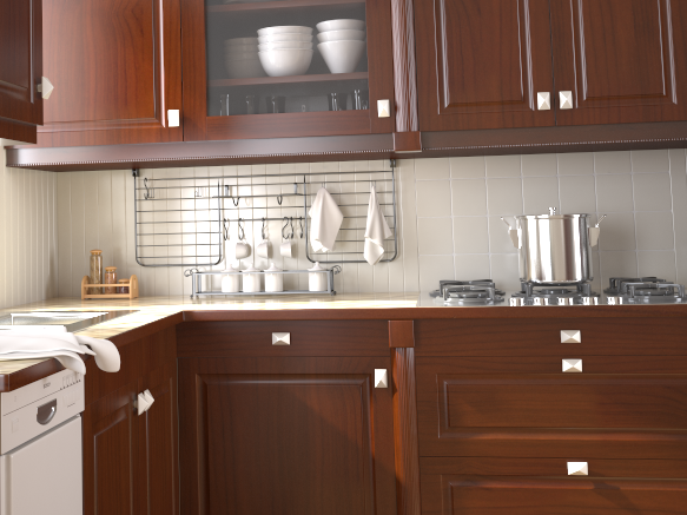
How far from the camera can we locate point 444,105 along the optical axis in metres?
3.07

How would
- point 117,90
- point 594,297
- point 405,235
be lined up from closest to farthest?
point 594,297, point 117,90, point 405,235

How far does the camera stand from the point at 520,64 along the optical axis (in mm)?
3043

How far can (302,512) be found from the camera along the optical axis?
119 inches

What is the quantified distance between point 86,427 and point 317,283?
1301 mm

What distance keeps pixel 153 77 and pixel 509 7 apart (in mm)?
1092

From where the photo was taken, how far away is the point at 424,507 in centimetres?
300

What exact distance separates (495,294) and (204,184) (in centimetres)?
106

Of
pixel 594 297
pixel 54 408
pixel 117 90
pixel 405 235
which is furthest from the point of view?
pixel 405 235

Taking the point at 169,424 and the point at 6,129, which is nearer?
the point at 6,129

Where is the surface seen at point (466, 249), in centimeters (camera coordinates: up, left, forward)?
(3, -41, 354)

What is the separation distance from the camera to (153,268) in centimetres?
364

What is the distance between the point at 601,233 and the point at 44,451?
209 cm

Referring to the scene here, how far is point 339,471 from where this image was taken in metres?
3.02

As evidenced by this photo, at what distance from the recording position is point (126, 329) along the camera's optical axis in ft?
8.21

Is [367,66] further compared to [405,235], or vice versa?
[405,235]

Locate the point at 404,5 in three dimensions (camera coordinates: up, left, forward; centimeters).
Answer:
(74, -18, 304)

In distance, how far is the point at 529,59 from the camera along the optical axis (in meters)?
3.04

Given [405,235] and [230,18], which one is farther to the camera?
[405,235]

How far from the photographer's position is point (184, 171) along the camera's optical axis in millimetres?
3617

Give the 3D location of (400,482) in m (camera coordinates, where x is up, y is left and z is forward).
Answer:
(-0.61, -0.15, 2.98)

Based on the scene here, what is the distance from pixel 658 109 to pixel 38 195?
6.56ft

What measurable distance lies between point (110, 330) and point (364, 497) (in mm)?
946
